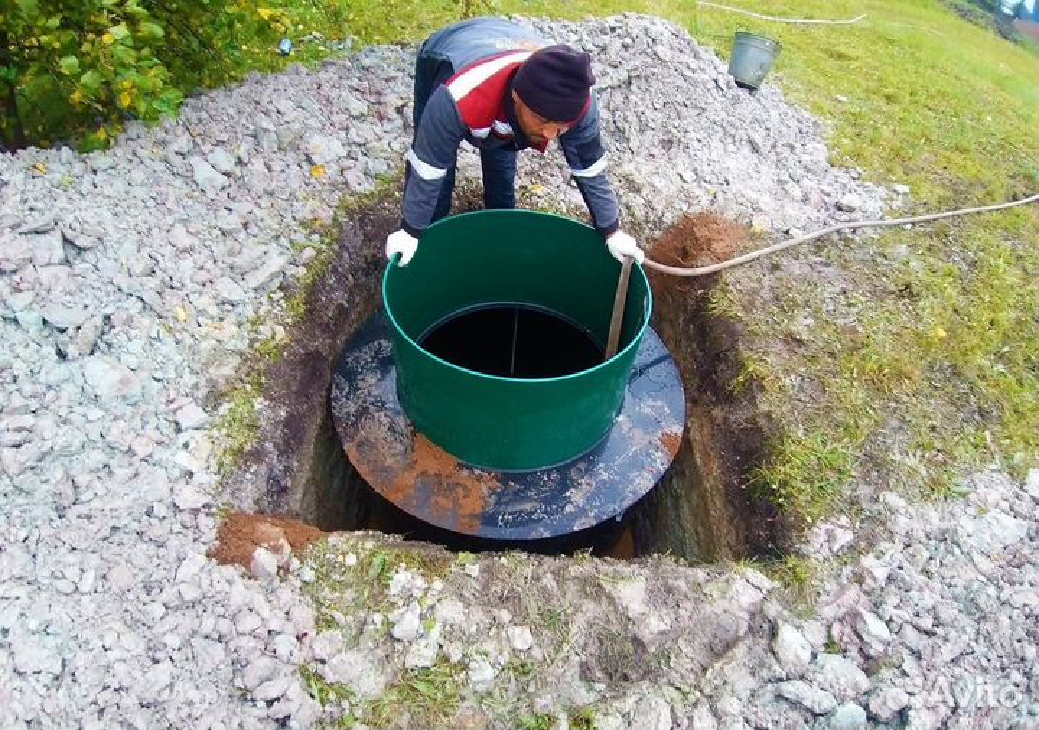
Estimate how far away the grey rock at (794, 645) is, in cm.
201.8
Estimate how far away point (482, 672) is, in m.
1.924
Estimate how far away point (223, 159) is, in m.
2.867
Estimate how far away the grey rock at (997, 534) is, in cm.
231.1
